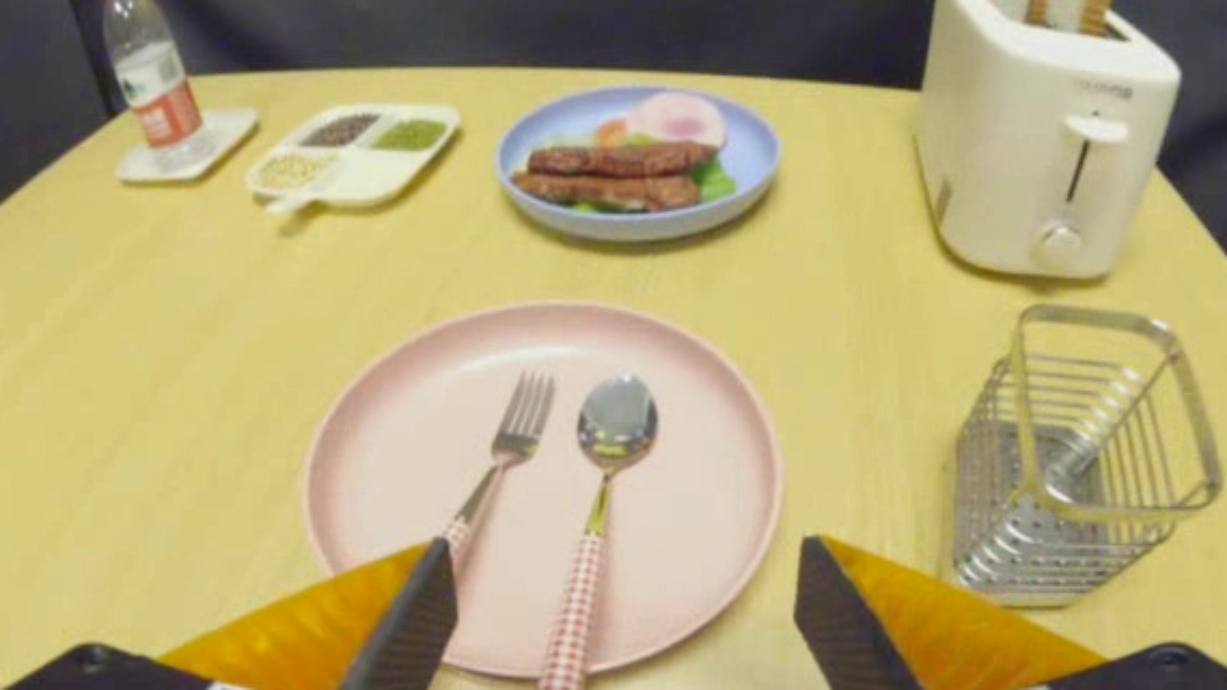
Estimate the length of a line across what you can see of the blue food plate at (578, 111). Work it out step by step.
True size ≈ 20.1 cm
Edge pixels: (499, 173), (779, 153)
Size in pixels = √((779 − 499)² + (173 − 153)²) = 281 px
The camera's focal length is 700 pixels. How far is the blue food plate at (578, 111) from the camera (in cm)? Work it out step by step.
Distance from the camera = focal length × true size ÷ size in pixels = 700 × 20.1 ÷ 281 = 50.1 cm
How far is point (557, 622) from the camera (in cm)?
20.6
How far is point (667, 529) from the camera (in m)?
0.249
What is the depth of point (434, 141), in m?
0.524
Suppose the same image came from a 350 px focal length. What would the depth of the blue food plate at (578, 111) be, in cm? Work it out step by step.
Distance from the camera = focal length × true size ÷ size in pixels = 350 × 20.1 ÷ 281 = 25.0 cm
